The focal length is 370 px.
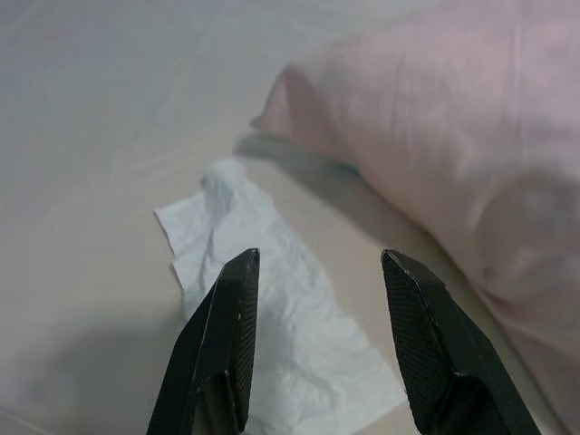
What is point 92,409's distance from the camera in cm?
19.9

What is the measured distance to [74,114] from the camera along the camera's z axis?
1.189ft

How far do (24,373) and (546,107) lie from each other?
30.0 centimetres

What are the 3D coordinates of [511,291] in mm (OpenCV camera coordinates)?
(107, 38, 177)

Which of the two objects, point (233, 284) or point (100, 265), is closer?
point (233, 284)

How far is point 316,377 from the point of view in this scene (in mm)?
191

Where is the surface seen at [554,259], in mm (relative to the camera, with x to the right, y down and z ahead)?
(112, 20, 155)

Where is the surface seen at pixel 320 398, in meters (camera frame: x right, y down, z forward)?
(0.016, 0.094, 0.185)

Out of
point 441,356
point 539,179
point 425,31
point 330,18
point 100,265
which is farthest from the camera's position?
point 330,18

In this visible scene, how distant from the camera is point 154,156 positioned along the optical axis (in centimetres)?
32.2

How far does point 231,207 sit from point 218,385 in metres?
0.200

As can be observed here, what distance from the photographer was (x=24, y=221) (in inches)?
10.91

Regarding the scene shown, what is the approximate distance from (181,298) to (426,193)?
6.33 inches

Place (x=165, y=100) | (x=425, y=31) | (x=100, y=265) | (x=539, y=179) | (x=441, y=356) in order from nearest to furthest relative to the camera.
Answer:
(x=441, y=356)
(x=539, y=179)
(x=425, y=31)
(x=100, y=265)
(x=165, y=100)

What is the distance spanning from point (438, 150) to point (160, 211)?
7.82 inches

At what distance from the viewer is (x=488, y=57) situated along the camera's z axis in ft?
0.583

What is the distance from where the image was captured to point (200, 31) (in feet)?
1.555

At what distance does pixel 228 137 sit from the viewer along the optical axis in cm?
33.5

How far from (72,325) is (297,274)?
0.467 feet

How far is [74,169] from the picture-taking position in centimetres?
31.3

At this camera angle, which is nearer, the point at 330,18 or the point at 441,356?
the point at 441,356

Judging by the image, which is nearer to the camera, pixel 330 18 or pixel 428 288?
pixel 428 288

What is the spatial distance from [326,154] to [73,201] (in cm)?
20.1
